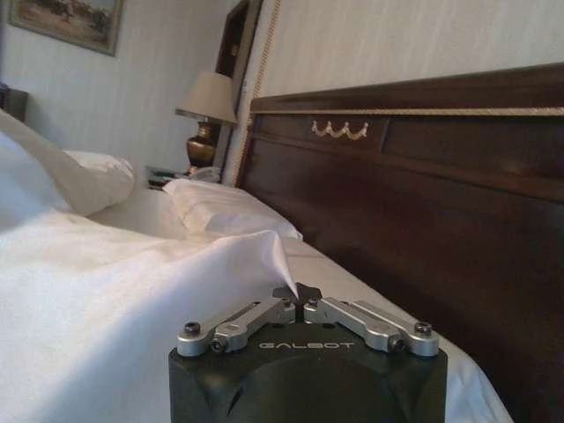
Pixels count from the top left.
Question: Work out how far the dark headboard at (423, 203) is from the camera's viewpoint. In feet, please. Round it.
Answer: 3

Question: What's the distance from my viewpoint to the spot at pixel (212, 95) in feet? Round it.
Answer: 7

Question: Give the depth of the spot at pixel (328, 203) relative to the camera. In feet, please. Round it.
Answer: 4

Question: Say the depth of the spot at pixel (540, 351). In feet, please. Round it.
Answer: 2

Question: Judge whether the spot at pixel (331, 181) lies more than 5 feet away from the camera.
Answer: No.

